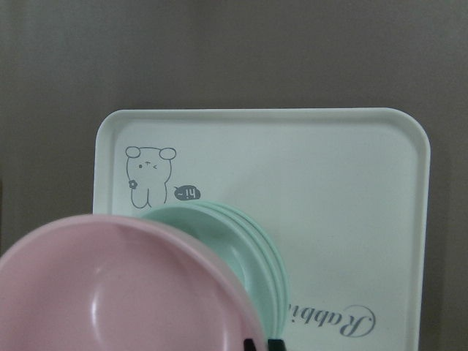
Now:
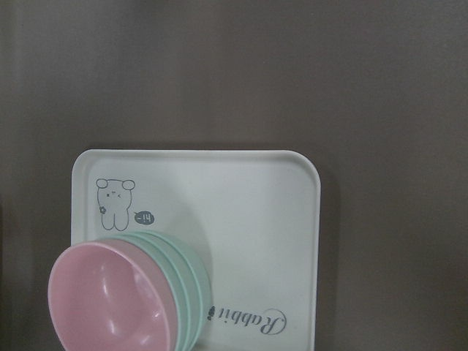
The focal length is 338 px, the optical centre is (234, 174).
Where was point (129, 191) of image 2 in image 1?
[169, 161]
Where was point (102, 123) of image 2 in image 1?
[134, 80]
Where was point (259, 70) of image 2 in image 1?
[346, 11]
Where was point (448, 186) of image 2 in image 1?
out of view
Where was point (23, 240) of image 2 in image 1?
[27, 223]
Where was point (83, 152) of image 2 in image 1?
[110, 114]
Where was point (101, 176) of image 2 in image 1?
[132, 143]
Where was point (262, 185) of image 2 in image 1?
[348, 151]
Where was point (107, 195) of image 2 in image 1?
[140, 166]
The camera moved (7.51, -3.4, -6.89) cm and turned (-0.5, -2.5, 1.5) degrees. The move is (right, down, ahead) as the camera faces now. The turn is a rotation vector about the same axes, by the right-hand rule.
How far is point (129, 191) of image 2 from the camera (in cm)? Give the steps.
Same point in image 1: (169, 161)
Lens distortion: small
Without the rotation = (169, 161) rotated by (0.5, 2.5, -1.5) degrees = (184, 160)
Shift in x = 184 - 129 = 55 px
Pixels from centre = 184 - 234 = -50 px
Depth = (focal length * move right - pixels from centre * move ahead) / shift = (338 * 7.51 - (-50) * (-6.89)) / 55 = (2538.38 - 344.5) / 55 = 2193.88 / 55 = 39.9 cm
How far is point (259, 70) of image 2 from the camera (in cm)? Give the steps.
Same point in image 1: (346, 11)
Lens distortion: small
Without the rotation = (346, 11) rotated by (0.5, 2.5, -1.5) degrees = (359, 2)
Shift in x = 359 - 259 = 100 px
Pixels from centre = 359 - 234 = 125 px
Depth = (focal length * move right - pixels from centre * move ahead) / shift = (338 * 7.51 - 125 * (-6.89)) / 100 = (2538.38 - (-861.25)) / 100 = 3399.63 / 100 = 34.0 cm
